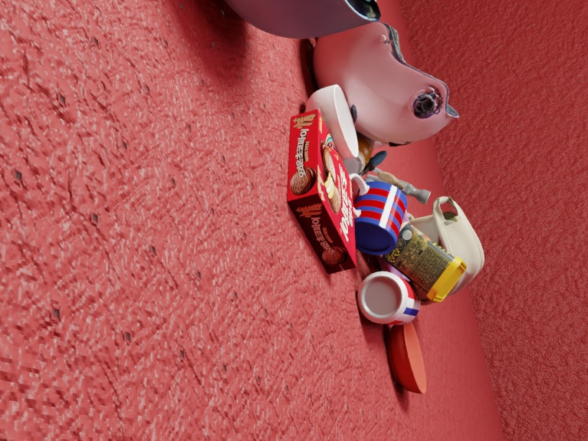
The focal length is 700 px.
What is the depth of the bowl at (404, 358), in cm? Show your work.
Edge pixels: (400, 324), (411, 391)
Physical size across the view ≈ 10.6 cm
Apparent size = √((411 - 400)² + (391 - 324)²) = 68 px
Depth = focal length × physical size / apparent size = 700 × 10.6 / 68 = 109.1 cm
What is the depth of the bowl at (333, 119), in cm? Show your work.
Edge pixels: (312, 93), (358, 155)
Physical size across the view ≈ 10.6 cm
Apparent size = √((358 - 312)² + (155 - 93)²) = 77 px
Depth = focal length × physical size / apparent size = 700 × 10.6 / 77 = 96.4 cm
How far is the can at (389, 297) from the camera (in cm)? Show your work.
Edge pixels: (357, 301), (420, 301)
Physical size across the view ≈ 9.0 cm
Apparent size = 420 - 357 = 63 px
Depth = focal length × physical size / apparent size = 700 × 9.0 / 63 = 100.0 cm
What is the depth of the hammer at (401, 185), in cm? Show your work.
Edge pixels: (369, 173), (429, 197)
Physical size across the view ≈ 10.9 cm
Apparent size = √((429 - 369)² + (197 - 173)²) = 65 px
Depth = focal length × physical size / apparent size = 700 × 10.9 / 65 = 117.4 cm
